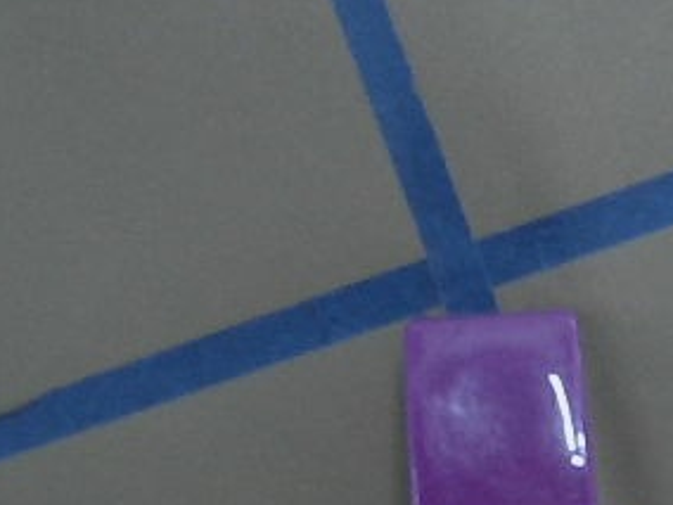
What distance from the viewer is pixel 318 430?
0.716 feet

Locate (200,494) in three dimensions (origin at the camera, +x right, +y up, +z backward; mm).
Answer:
(-27, -48, -222)

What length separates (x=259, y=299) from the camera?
0.22m

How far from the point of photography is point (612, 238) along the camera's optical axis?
21.0 centimetres

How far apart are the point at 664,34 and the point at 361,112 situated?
0.06 meters

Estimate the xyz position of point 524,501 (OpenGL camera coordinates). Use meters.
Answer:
(0.032, -0.043, -0.189)

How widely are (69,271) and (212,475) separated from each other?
50 millimetres

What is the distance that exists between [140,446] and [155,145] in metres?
0.06

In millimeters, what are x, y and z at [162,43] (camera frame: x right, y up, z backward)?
(-35, 42, -223)

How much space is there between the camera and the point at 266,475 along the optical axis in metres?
0.22

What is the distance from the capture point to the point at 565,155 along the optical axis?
0.21m

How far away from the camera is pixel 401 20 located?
8.53 inches

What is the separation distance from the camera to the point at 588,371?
0.691ft

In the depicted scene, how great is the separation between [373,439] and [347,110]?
0.07 meters

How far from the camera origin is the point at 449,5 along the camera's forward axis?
0.706 feet

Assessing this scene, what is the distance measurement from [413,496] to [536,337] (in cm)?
3.6

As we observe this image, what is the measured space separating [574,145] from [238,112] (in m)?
0.07

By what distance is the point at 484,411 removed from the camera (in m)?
0.19
